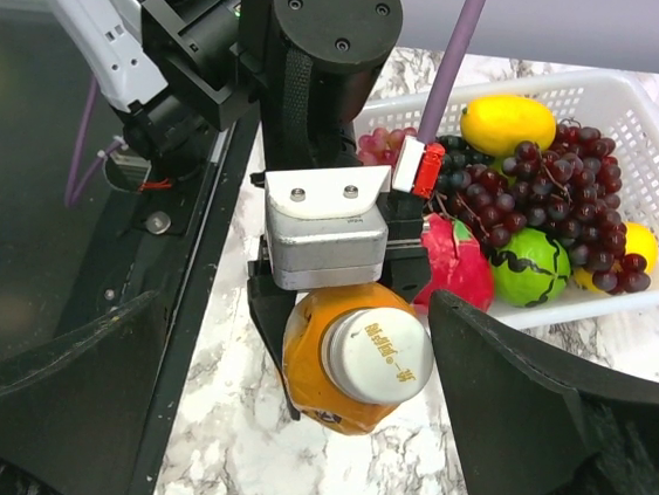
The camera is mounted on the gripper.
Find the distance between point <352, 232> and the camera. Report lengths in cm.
16.1 centimetres
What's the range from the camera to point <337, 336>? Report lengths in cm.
14.7 centimetres
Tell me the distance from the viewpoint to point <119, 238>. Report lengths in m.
0.549 metres
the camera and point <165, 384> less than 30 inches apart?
yes
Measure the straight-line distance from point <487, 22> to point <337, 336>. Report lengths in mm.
664 millimetres
